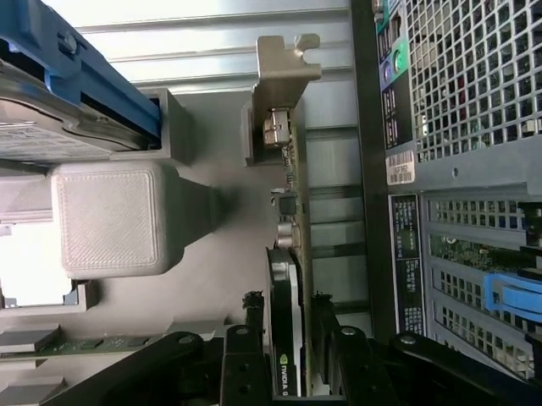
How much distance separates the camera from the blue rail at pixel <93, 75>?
Approx. 10.8cm
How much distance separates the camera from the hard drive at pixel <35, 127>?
Approx. 11.9cm
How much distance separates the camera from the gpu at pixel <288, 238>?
Approx. 15.0cm
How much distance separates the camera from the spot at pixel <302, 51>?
Approx. 9.9cm
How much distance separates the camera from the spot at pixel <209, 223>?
Approx. 20.0cm
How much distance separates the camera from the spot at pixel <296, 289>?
Approx. 14.2cm
